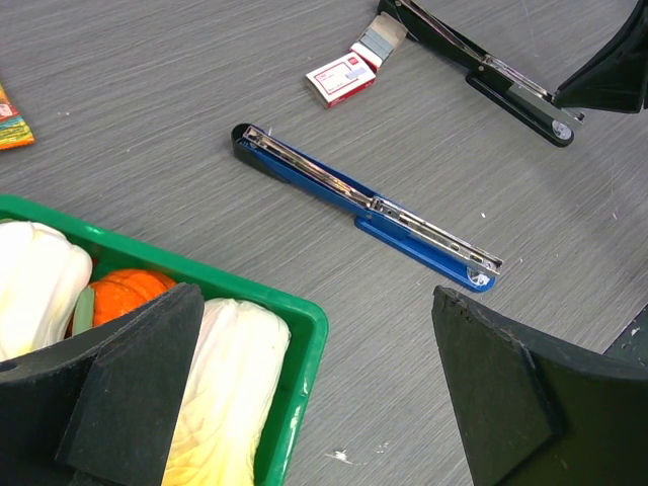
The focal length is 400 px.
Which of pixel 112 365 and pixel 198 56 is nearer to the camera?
pixel 112 365

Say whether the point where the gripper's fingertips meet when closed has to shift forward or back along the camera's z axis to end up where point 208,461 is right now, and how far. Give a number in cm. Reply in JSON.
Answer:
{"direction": "forward", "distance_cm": 7.3}

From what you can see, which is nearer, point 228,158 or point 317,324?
point 317,324

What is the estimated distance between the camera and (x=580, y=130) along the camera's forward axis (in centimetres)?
50.6

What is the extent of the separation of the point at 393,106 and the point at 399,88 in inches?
1.09

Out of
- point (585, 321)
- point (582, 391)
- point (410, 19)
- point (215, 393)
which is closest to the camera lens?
point (582, 391)

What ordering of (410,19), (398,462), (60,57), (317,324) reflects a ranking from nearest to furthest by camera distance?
1. (317,324)
2. (398,462)
3. (60,57)
4. (410,19)

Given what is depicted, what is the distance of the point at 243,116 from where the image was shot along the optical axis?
0.388m

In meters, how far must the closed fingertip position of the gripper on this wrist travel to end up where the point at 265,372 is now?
0.131

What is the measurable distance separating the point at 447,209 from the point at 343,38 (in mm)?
226

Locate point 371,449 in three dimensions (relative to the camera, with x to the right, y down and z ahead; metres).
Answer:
(0.038, 0.169, 0.328)

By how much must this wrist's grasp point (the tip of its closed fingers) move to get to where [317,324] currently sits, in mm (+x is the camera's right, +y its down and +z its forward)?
(-2, 38, 135)

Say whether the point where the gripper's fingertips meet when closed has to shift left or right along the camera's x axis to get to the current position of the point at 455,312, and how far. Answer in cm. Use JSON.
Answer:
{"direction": "right", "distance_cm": 4.4}

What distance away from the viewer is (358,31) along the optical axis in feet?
1.504

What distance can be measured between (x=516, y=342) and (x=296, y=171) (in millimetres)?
294

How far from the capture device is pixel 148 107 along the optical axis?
1.199 ft

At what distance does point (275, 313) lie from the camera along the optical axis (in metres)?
0.291

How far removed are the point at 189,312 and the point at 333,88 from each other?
0.335 metres

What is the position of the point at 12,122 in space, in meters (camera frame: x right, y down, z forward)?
(-0.251, -0.099, 0.316)

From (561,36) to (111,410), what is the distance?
683 mm

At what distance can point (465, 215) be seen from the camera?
421 mm

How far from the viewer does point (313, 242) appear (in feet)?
1.210

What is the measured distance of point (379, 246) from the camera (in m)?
0.384

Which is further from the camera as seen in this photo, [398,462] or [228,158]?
[228,158]

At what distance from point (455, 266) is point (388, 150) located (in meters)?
0.139

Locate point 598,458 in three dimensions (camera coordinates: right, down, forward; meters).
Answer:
(0.044, 0.035, 0.064)

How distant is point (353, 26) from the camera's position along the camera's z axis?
0.458 m
